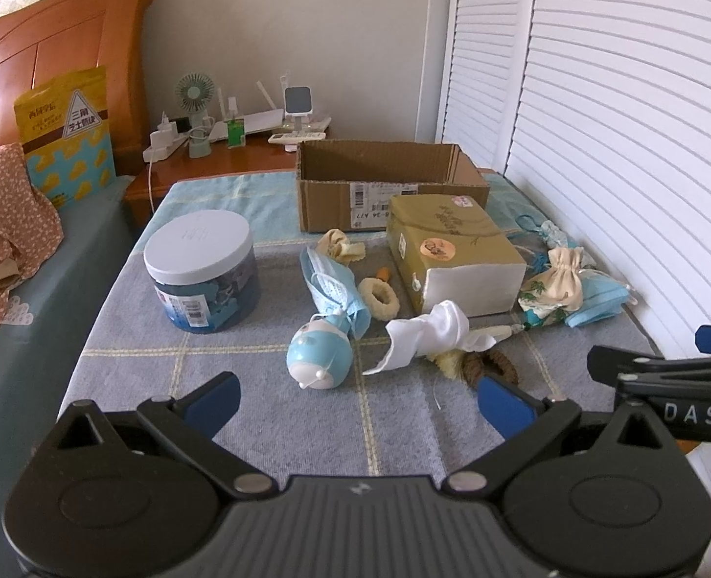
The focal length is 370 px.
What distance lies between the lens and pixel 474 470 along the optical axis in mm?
62

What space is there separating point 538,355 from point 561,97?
0.394 m

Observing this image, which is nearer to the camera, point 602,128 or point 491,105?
point 602,128

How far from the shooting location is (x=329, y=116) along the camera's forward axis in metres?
1.012

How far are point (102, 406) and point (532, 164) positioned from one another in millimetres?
660

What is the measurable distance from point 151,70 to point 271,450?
1.099m

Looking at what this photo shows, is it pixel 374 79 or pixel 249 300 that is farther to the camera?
pixel 374 79

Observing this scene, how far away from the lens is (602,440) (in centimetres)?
6.3

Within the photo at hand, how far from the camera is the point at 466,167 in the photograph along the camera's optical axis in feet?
1.495

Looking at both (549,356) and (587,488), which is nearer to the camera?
(587,488)

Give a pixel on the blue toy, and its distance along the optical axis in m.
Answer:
(320, 357), 0.237 m

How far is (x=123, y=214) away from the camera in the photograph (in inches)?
26.80

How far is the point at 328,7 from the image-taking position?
31.37 inches

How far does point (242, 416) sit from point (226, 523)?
0.210 metres

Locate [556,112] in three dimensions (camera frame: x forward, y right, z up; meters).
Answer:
(0.441, 0.301, 0.267)

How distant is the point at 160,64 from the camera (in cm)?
80.2

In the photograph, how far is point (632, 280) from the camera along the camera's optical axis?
339 millimetres

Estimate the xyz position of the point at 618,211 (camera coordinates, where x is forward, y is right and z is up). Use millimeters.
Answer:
(353, 321, 95)
